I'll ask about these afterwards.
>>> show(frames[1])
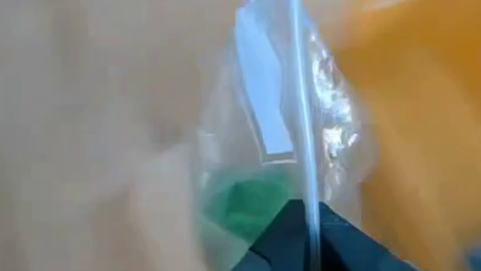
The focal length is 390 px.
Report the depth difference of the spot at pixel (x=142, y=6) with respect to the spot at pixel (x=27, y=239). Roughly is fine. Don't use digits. three inches
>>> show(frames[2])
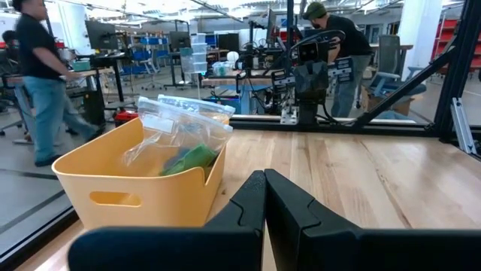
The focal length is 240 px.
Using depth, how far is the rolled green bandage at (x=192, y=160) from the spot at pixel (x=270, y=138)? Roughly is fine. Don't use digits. thirteen inches
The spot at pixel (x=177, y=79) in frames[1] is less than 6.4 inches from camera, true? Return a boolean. false
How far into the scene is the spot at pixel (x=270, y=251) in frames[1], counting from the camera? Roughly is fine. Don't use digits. three inches
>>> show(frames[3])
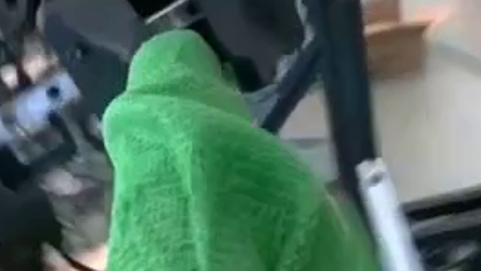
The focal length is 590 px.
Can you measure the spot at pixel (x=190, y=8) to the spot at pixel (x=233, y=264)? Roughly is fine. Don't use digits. six inches
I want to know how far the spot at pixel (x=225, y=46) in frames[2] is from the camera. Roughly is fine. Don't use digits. one hundred sixty-seven inches
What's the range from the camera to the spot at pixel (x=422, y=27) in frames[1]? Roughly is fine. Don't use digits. fourteen inches
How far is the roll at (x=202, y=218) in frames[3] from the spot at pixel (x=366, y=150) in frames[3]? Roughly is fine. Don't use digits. nineteen inches
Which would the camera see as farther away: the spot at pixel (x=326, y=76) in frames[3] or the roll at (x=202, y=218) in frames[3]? the spot at pixel (x=326, y=76) in frames[3]
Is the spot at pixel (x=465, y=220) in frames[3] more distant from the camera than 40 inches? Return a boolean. false
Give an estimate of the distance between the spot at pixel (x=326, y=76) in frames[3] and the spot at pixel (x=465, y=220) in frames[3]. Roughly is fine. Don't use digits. nine inches
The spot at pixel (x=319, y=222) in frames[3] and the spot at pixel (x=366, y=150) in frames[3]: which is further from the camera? the spot at pixel (x=366, y=150) in frames[3]
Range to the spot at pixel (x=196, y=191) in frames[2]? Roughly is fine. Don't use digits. twelve inches
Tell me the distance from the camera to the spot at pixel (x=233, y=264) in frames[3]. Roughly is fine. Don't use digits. four inches
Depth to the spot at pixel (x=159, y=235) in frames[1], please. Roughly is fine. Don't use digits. eleven inches
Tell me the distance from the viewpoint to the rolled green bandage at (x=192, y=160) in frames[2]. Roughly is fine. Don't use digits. sixteen inches
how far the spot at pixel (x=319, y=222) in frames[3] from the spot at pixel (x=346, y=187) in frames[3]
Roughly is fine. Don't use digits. nineteen inches
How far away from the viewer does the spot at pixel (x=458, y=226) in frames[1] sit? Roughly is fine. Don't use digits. thirteen inches
